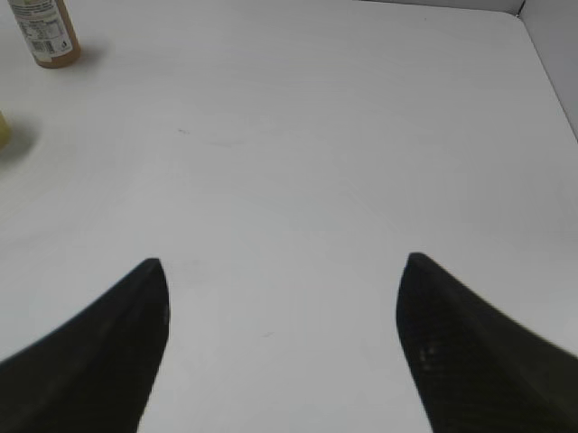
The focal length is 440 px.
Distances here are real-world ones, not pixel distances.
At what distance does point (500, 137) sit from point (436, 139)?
66 millimetres

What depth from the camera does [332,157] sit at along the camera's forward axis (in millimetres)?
426

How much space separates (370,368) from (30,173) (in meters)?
0.334

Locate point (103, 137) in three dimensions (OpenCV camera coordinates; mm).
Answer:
(-181, -60, 430)

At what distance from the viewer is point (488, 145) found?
0.442 meters

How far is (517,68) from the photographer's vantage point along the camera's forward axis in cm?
51.8

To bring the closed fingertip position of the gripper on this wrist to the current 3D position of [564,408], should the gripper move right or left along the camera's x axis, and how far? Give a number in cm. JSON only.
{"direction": "right", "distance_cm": 3.7}

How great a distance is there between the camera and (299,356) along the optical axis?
1.025 feet

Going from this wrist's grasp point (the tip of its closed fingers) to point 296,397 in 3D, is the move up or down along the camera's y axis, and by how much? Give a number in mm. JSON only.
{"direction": "down", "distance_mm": 106}

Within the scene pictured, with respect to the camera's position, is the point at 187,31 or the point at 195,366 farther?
the point at 187,31

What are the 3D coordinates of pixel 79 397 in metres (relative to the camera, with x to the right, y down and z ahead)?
(-0.032, 0.030, 0.069)

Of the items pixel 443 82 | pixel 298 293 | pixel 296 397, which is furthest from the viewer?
pixel 443 82

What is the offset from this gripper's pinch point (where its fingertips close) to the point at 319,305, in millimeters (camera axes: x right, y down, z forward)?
(23, 54, 214)

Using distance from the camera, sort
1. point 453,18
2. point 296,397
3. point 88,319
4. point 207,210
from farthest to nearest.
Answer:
point 453,18
point 207,210
point 296,397
point 88,319

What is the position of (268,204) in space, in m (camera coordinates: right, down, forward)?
(-0.020, 0.004, 0.390)

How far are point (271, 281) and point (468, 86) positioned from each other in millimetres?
323

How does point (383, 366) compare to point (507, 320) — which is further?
point (383, 366)

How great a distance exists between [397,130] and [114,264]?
293mm

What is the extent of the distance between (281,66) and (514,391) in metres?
0.477

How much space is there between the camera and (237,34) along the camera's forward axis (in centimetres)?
54.0

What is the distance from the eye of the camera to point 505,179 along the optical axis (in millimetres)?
416

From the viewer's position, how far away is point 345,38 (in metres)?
0.542

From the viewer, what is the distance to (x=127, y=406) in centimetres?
9.1

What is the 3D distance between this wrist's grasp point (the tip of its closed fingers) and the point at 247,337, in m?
0.213

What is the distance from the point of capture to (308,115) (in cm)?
46.0

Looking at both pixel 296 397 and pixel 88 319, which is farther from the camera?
pixel 296 397

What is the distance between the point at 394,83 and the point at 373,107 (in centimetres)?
5.0
